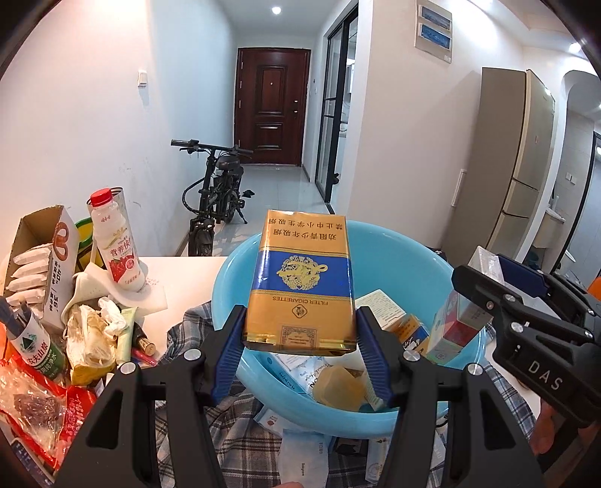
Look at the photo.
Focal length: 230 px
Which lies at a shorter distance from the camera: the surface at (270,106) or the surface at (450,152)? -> surface at (450,152)
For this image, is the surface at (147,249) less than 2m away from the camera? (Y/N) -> Y.
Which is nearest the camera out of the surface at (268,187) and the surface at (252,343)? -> surface at (252,343)
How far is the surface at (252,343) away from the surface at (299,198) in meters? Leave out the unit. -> 2.75
